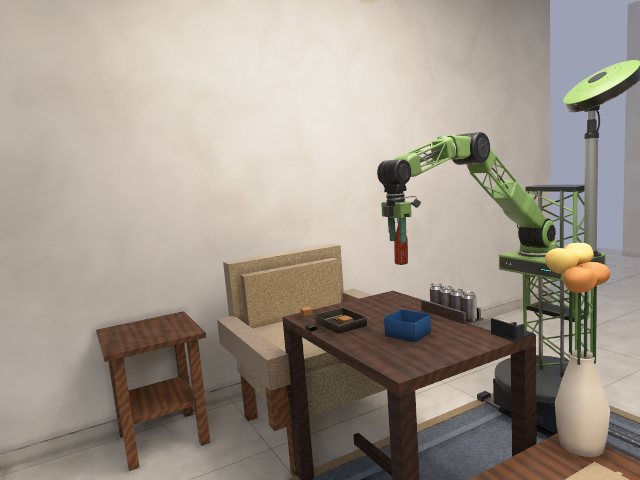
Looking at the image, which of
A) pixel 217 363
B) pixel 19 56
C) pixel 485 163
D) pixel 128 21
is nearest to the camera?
pixel 485 163

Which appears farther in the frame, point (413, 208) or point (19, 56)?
point (413, 208)

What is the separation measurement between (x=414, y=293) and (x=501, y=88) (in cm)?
185.9

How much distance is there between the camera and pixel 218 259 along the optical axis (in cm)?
290.0

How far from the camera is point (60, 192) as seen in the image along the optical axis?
96.64 inches

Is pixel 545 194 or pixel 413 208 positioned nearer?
pixel 413 208

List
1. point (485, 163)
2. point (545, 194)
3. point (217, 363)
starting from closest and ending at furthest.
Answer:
1. point (485, 163)
2. point (217, 363)
3. point (545, 194)

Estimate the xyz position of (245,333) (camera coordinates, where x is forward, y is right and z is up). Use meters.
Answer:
(2.353, -0.370, -0.464)

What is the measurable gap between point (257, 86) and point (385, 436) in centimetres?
214.1

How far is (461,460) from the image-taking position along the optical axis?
2188mm

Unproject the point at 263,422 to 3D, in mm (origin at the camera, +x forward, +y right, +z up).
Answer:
(2694, -321, -1037)

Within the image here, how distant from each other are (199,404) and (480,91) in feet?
10.244

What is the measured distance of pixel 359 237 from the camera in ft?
11.124

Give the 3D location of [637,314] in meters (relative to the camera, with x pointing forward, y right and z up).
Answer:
(3.927, 2.629, -0.617)

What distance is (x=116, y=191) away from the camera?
258.4 cm

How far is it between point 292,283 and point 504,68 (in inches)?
104.90

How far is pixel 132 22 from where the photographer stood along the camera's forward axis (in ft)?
8.337

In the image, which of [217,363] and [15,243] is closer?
[15,243]

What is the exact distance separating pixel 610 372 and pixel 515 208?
1.600m

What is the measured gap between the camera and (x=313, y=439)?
2488mm

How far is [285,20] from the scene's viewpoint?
9.712 ft

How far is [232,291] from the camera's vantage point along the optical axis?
2616 mm

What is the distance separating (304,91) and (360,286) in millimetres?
1405
